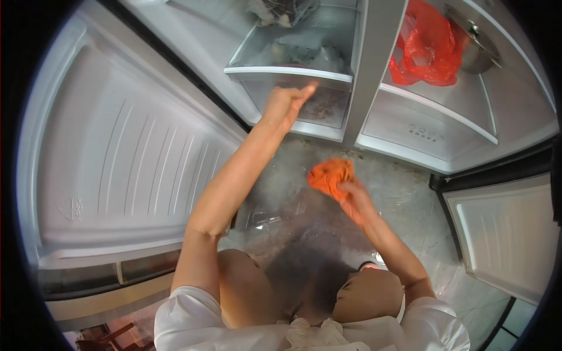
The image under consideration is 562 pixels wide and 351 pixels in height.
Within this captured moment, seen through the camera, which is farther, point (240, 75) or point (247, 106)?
point (247, 106)

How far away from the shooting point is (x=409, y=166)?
22.93 inches

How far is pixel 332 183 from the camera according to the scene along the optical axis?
0.396 meters

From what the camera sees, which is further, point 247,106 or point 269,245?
point 269,245

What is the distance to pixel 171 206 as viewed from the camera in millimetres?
333

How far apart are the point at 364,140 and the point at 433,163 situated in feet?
0.910

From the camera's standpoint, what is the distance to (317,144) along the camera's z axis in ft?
2.166

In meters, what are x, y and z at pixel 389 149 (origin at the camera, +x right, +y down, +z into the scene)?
(0.317, -0.102, 0.516)

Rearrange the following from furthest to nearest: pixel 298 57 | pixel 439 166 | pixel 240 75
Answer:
pixel 439 166 > pixel 240 75 > pixel 298 57

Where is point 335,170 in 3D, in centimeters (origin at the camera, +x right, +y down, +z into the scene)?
(9.7, -2.4, 39.0)

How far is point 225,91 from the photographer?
1.396 feet

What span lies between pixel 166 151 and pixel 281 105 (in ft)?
0.794

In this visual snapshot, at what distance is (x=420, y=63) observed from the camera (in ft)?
0.655

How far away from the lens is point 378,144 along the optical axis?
522 mm

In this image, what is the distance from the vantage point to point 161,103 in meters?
0.245

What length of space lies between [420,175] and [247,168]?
635mm

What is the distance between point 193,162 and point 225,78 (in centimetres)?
22.9

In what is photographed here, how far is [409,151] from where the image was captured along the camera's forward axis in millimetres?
509

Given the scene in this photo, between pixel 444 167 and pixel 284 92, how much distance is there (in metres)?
0.605

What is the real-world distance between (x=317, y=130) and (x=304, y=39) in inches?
11.63

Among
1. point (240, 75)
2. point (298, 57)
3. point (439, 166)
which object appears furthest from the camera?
point (439, 166)

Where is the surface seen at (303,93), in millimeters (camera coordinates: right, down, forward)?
(25, -187, 352)

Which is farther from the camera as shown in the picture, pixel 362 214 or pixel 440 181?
pixel 440 181
